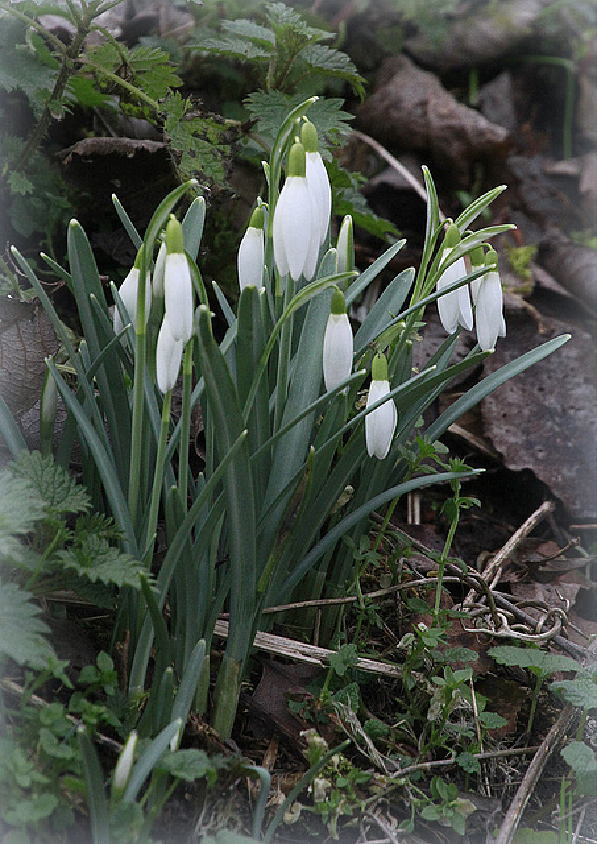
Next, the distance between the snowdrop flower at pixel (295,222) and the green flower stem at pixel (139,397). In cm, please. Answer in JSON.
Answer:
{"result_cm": 4.8}
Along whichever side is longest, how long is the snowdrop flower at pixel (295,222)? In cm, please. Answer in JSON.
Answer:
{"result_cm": 2.8}
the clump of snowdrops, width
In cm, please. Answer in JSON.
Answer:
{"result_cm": 14.0}
